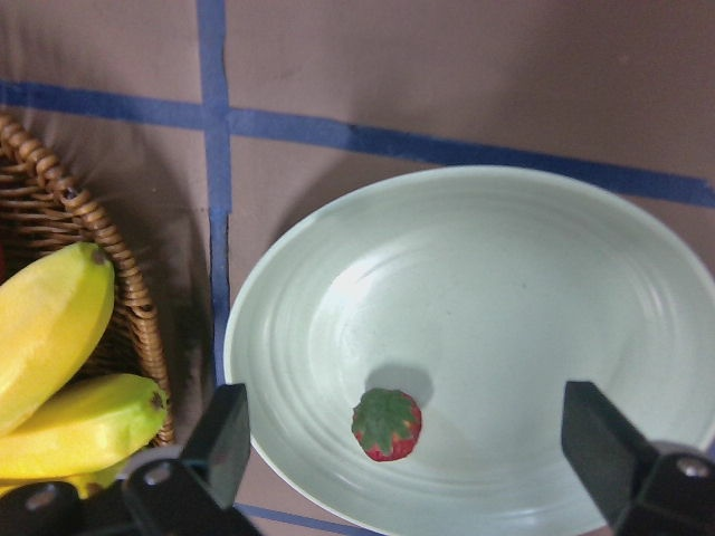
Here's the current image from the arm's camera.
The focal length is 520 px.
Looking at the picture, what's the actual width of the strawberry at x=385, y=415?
0.031 metres.

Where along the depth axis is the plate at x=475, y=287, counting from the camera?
0.205 metres.

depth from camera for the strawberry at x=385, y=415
0.222 metres.

